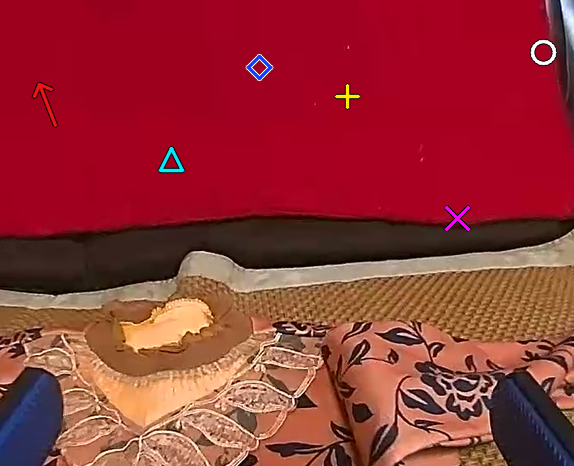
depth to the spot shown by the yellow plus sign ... 61.6 cm
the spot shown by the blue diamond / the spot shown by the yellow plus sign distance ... 11.3 cm
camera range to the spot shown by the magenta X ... 62.2 cm
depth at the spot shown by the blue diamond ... 60.9 cm
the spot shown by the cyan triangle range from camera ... 60.2 cm
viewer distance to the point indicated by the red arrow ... 59.3 cm
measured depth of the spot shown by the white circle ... 64.7 cm
